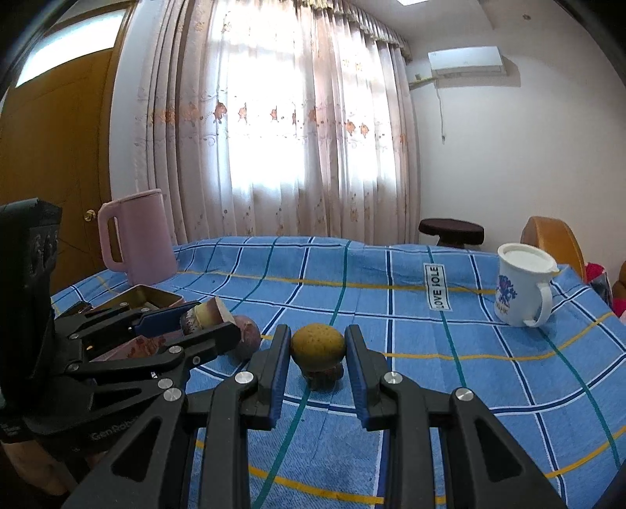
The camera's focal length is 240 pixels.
**Check: point (x=283, y=259) nearer than 10 in to camera? Answer yes or no.**
no

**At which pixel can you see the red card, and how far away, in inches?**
not in the image

**point (x=333, y=355) further than 8 in from cam
Answer yes or no.**
no

**is there a pink kettle here
Answer yes or no.**
yes

